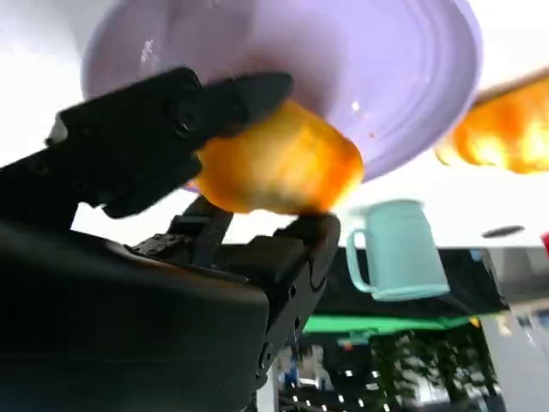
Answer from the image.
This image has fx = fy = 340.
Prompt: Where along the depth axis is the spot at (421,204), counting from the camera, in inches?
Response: 15.0

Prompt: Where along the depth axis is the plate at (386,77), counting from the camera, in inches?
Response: 7.3

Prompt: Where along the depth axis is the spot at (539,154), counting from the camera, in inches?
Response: 7.8

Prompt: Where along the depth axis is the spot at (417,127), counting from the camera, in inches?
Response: 8.2

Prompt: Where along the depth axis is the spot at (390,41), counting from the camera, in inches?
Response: 6.3

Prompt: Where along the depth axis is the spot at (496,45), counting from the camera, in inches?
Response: 6.8

